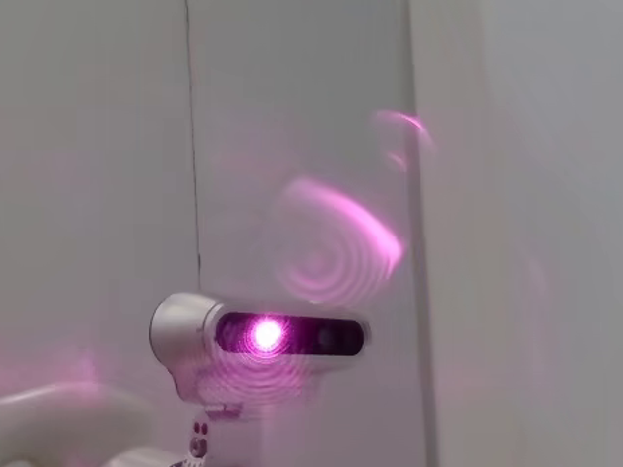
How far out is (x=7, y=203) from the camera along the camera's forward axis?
4.555ft

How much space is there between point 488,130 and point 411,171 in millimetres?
353

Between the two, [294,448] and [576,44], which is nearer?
[576,44]

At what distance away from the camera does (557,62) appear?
80.2 centimetres

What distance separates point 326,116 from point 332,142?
0.048m

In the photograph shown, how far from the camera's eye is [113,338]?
138.0 centimetres

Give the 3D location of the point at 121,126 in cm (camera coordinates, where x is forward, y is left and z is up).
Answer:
(140.0, 32.3, 18.2)

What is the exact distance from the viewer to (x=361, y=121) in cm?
141.1

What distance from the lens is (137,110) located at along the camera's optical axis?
55.19 inches

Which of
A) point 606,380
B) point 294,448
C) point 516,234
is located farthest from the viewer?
point 294,448

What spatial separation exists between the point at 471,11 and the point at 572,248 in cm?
44.3

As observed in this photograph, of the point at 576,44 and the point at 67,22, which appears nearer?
the point at 576,44

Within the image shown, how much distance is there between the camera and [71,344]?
1379 millimetres

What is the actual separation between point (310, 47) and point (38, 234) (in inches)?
22.06

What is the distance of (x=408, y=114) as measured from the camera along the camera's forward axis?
4.619ft

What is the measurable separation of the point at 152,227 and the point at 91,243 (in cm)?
10.3

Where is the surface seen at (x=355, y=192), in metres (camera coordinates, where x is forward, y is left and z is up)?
(1.403, -0.076, 0.071)

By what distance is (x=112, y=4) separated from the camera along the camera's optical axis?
1411 millimetres

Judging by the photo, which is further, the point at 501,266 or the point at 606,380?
the point at 501,266

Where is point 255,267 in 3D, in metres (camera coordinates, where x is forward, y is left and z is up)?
(1.391, 0.095, -0.058)

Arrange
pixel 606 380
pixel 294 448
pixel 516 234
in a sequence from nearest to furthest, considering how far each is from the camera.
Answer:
1. pixel 606 380
2. pixel 516 234
3. pixel 294 448

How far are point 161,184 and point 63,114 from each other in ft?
0.662

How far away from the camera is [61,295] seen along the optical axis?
1.382 metres
